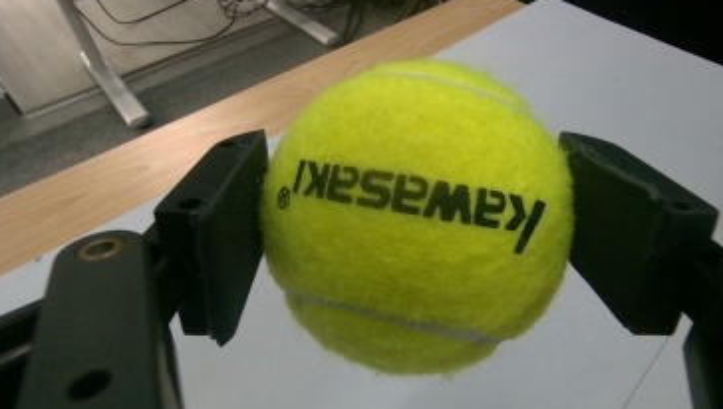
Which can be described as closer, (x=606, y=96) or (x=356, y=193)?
(x=356, y=193)

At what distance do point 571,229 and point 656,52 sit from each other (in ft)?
1.606

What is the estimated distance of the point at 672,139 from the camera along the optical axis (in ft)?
1.180

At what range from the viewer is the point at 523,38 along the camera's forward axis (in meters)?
0.469

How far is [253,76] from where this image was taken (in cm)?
162.2

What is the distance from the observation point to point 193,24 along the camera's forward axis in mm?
1870

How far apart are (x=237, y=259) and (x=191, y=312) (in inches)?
0.52

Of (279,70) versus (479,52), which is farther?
(279,70)

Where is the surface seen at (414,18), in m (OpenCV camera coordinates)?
(0.067, -0.237, 0.542)

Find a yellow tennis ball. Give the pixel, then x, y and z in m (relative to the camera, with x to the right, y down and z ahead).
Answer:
[418, 215], at (0.011, 0.002, 0.080)

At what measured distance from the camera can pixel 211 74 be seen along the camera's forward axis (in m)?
1.626

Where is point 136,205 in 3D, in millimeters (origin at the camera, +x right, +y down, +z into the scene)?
(-174, 1, 342)

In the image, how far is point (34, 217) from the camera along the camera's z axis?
0.335 m

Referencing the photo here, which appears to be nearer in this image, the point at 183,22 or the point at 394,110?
the point at 394,110

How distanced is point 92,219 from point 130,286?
314 millimetres

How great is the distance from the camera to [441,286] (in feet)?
0.268

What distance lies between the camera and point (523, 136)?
3.36 inches
